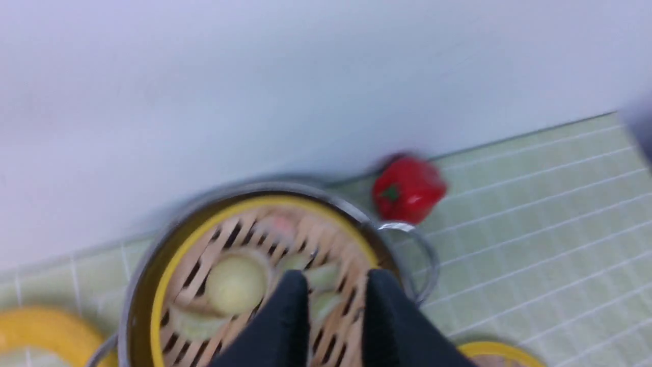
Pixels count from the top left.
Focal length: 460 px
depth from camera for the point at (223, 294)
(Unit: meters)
about 0.376 meters
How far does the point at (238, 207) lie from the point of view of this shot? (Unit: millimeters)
about 421 millimeters
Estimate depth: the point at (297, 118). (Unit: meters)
about 0.364 meters
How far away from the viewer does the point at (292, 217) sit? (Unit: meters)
about 0.427 meters
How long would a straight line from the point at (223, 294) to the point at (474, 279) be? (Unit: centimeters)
about 33.5 centimeters
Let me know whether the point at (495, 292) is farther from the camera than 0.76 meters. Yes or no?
no
